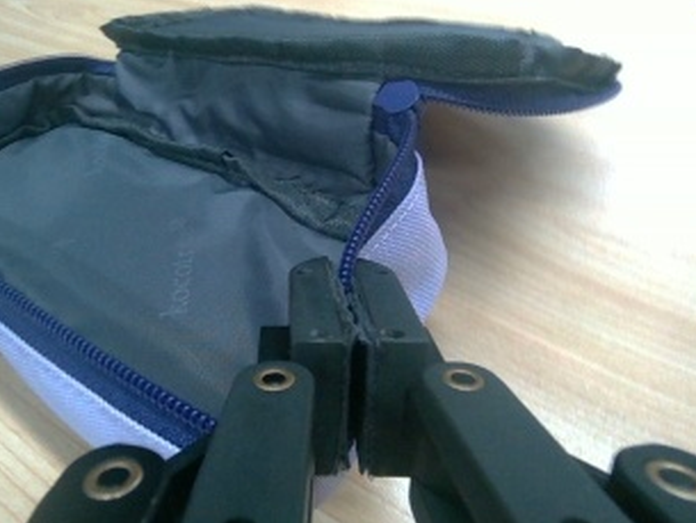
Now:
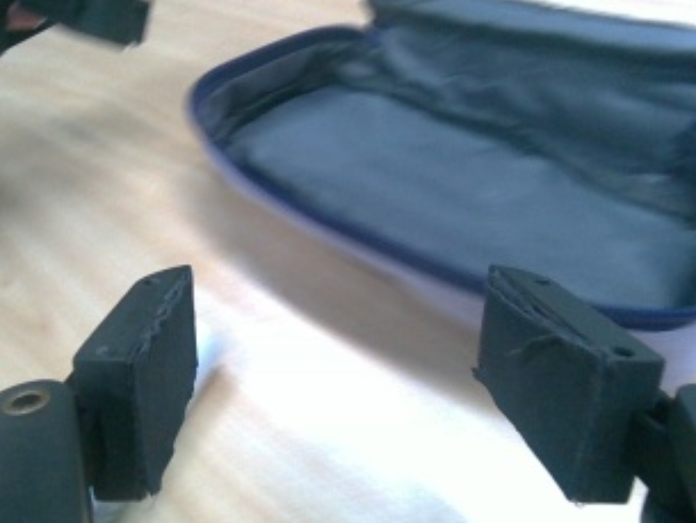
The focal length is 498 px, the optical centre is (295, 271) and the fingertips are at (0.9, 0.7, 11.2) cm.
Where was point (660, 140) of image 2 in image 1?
[347, 152]
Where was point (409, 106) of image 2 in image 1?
[131, 142]
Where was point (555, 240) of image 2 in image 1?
[234, 298]
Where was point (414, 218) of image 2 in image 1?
[100, 287]
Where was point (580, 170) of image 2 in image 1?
[278, 199]
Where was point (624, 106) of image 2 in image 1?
[310, 113]
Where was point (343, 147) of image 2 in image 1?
[50, 199]
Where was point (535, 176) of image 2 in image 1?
[234, 214]
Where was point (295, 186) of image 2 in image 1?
out of view
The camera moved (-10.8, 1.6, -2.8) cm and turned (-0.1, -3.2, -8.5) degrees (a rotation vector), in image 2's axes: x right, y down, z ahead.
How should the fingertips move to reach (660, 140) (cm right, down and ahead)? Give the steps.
Same point in image 1: (347, 152)
Lens distortion: small
Without the rotation = (347, 152) rotated by (0.1, 3.2, 8.5) degrees = (393, 161)
Disparity in x = 393 − 660 = -267 px
Pixels from centre = 393 − 295 = 98 px
Depth = (focal length × move right − pixels from centre × move ahead) ÷ disparity = (498 × (-10.8) − 98 × (-2.8)) ÷ (-267) = (-5378.4 − (-274.4)) ÷ (-267) = -5104 ÷ (-267) = 19.1 cm
Right of the camera ≈ 14.2 cm
Down from the camera ≈ -5.1 cm
Offset = (right, down, depth) − fingertips = (14.2, -5.1, 19.1) − (0.9, 0.7, 11.2) = (13.3, -5.8, 7.9) cm
Between the fingers? no
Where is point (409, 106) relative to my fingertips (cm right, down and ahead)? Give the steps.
Same point in image 1: (131, 142)
Lens distortion: small
Without the rotation = (131, 142) rotated by (0.1, 3.2, 8.5) degrees = (182, 123)
Disparity in x = 182 − 409 = -227 px
Pixels from centre = 182 − 295 = -113 px
Depth = (focal length × move right − pixels from centre × move ahead) ÷ disparity = (498 × (-10.8) − (-113) × (-2.8)) ÷ (-227) = (-5378.4 − 316.4) ÷ (-227) = -5694.8 ÷ (-227) = 25.1 cm
Right of the camera = (x − centre x) × depth ÷ focal length = (409 − 295) × 25.1 ÷ 498 = 5.7 cm
Down from the camera = (y − centre y) × depth ÷ focal length = (106 − 271) × 25.1 ÷ 498 = -8.3 cm
Offset = (right, down, depth) − fingertips = (5.7, -8.3, 25.1) − (0.9, 0.7, 11.2) = (4.8, -9.0, 13.9) cm
Between the fingers? no
